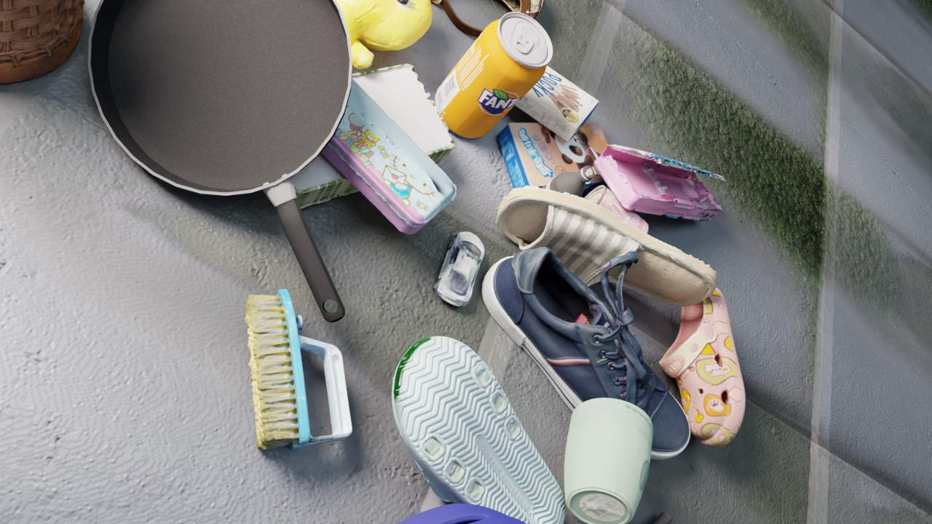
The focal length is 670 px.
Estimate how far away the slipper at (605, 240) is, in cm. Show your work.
Edge pixels: (503, 197), (700, 302)
Real size parallel to the image plane: about 25.1 cm
Size in the image = sqrt((700 - 503)^2 + (302 - 197)^2) = 223 px
Distance from the camera = focal length * real size / size in the image = 670 * 25.1 / 223 = 75.4 cm
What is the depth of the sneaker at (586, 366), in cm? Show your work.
Edge pixels: (613, 258), (673, 457)
Real size parallel to the image plane: about 22.0 cm
Size in the image = sqrt((673 - 613)^2 + (457 - 258)^2) = 208 px
Distance from the camera = focal length * real size / size in the image = 670 * 22.0 / 208 = 70.9 cm
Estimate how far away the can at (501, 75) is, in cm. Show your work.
Edge pixels: (541, 25), (445, 124)
Real size parallel to the image plane: about 15.3 cm
Size in the image = sqrt((541 - 445)^2 + (124 - 25)^2) = 138 px
Distance from the camera = focal length * real size / size in the image = 670 * 15.3 / 138 = 74.3 cm
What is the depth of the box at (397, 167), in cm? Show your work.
Edge pixels: (348, 98), (450, 202)
Real size parallel to the image plane: about 14.0 cm
Size in the image = sqrt((450 - 348)^2 + (202 - 98)^2) = 146 px
Distance from the camera = focal length * real size / size in the image = 670 * 14.0 / 146 = 64.2 cm
